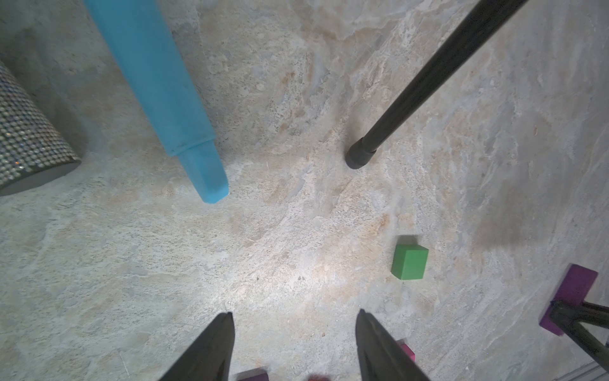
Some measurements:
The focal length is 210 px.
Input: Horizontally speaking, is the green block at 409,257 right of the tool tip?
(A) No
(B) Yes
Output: (B) Yes
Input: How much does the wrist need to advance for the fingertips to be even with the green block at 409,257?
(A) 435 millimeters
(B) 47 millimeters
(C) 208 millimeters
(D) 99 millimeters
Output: (D) 99 millimeters
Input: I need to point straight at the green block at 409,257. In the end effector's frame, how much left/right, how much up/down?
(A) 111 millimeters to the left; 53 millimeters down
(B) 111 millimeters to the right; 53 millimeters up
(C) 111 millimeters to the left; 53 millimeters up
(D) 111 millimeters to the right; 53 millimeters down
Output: (D) 111 millimeters to the right; 53 millimeters down
